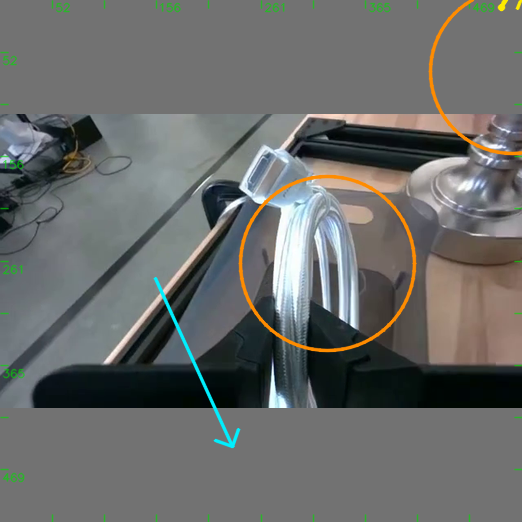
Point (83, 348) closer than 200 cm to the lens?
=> Yes.
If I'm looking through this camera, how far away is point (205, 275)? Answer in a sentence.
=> The range from the camera to point (205, 275) is 26.5 cm.
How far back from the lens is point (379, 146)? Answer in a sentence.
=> Point (379, 146) is at a depth of 35.7 cm.
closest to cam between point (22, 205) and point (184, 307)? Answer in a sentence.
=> Of the two, point (22, 205) and point (184, 307), the one nearest the camera is point (184, 307).
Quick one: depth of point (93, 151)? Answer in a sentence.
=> The distance from the camera to point (93, 151) comes out to 241.7 cm.
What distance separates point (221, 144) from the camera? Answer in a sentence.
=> Relative to the camera, point (221, 144) sits at a depth of 221.3 cm.
